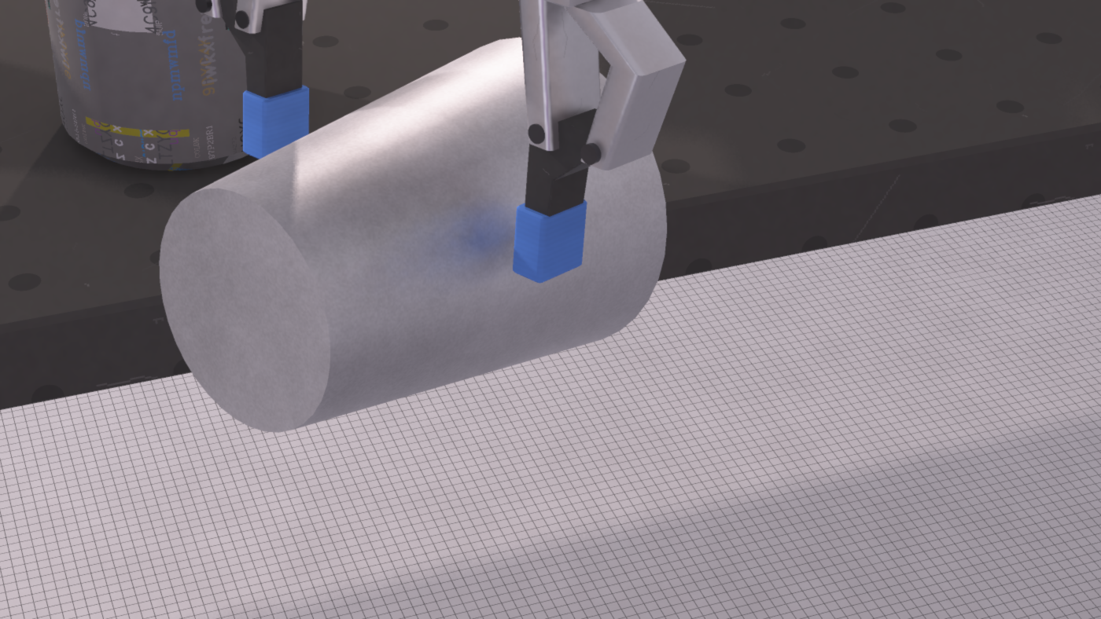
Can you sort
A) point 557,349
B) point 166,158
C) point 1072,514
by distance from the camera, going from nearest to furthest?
point 557,349 < point 166,158 < point 1072,514

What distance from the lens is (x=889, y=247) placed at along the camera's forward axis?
7.642 feet

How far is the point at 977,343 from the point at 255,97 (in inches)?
69.08

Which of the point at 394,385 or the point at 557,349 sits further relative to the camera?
the point at 557,349

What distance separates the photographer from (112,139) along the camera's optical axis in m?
0.649

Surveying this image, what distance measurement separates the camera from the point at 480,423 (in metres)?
2.037

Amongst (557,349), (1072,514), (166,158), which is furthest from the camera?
(1072,514)

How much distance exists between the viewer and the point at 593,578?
72.57 inches

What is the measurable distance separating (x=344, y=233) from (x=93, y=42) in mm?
224

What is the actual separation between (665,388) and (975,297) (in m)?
0.398

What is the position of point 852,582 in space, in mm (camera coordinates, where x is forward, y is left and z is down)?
(1843, -277, 251)

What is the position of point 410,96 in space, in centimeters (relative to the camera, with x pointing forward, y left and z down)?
(48.4, 3.4, -5.2)

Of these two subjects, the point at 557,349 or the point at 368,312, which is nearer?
the point at 368,312

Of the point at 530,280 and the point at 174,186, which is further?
the point at 174,186

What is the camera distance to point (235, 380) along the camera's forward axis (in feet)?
1.522

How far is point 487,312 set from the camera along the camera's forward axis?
0.467m

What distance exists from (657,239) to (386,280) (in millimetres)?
84

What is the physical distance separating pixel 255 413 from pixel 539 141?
0.094m

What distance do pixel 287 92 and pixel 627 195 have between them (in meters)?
0.089

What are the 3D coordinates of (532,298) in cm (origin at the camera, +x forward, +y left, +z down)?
(47.6, 0.4, -0.3)

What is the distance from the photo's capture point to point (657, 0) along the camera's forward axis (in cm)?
77.2

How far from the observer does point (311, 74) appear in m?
0.717

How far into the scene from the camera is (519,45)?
1.666ft
